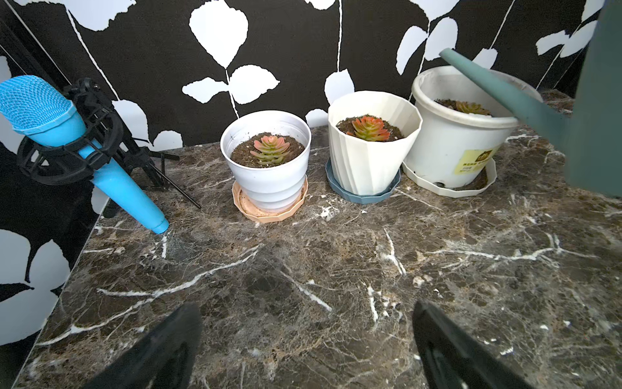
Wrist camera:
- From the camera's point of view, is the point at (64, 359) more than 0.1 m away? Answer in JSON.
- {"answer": true}
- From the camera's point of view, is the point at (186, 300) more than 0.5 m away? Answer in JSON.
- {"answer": false}
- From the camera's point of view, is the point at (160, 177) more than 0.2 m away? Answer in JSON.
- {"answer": true}
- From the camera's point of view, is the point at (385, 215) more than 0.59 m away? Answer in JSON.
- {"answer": false}
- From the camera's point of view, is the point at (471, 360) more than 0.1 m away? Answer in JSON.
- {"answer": false}
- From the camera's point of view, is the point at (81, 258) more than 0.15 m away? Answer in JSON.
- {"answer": true}
